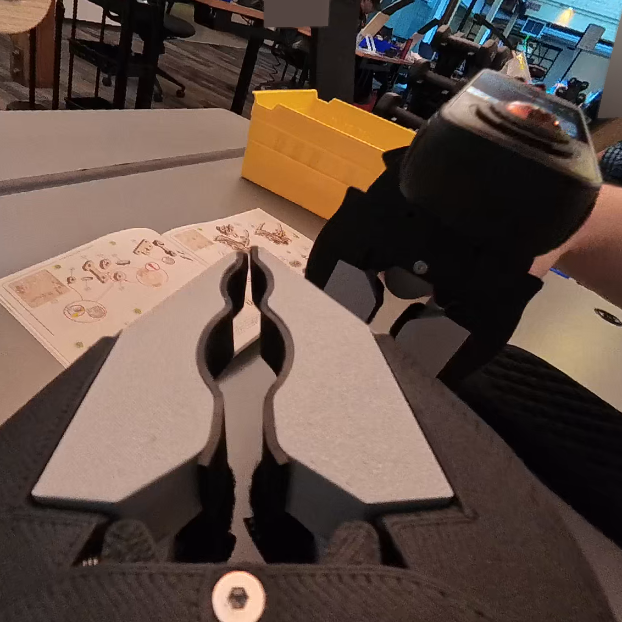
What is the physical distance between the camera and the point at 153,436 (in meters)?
0.072

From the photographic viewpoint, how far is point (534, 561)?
63 mm

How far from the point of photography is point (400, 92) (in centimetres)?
505.9

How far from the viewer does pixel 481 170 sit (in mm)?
111

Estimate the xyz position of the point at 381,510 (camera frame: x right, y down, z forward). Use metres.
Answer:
(0.009, 0.028, 0.067)

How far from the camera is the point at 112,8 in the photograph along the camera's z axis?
6.066ft

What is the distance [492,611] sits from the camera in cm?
5.8

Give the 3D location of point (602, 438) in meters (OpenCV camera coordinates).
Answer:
(0.198, 0.088, 0.349)

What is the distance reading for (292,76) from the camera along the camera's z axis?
4823 millimetres

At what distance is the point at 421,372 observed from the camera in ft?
0.299

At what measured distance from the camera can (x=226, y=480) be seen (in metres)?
0.218

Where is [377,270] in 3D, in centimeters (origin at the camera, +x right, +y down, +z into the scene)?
(2.7, -2.0, 20.9)

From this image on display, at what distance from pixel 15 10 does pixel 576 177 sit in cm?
36.5
